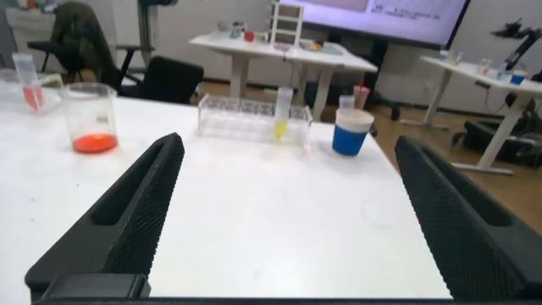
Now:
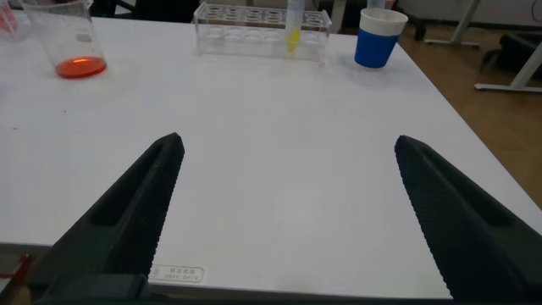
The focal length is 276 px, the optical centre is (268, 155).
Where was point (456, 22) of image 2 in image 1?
[426, 107]
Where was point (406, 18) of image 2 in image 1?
[372, 119]
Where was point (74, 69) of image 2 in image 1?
[89, 144]
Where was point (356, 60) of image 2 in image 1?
[333, 148]
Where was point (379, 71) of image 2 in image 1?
[353, 158]
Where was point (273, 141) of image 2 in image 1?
[259, 220]
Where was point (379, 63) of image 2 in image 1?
[353, 153]
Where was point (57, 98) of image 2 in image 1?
[71, 171]
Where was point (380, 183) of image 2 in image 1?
[350, 262]
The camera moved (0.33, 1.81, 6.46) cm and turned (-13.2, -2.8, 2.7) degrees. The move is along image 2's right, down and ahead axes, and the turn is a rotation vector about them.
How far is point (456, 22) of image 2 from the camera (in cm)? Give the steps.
Same point in image 1: (426, 107)
Lens distortion: small
Without the rotation = (426, 107) rotated by (13.2, 2.8, -2.7) degrees = (453, 26)
Disparity in y = 26 - 22 = 4 px, too small to triangulate
Depth ≈ 319.7 cm
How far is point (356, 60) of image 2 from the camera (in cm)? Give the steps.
Same point in image 1: (333, 148)
Lens distortion: small
Without the rotation = (333, 148) rotated by (13.2, 2.8, -2.7) degrees = (348, 79)
Disparity in y = 79 - 60 = 19 px
Pixels from centre = 79 - 155 = -76 px
Depth = (focal length * move down - pixels from centre * move ahead) / disparity = (276 * 1.81 - (-76) * 6.46) / 19 = (499.56 - (-490.96)) / 19 = 990.52 / 19 = 52.1 cm
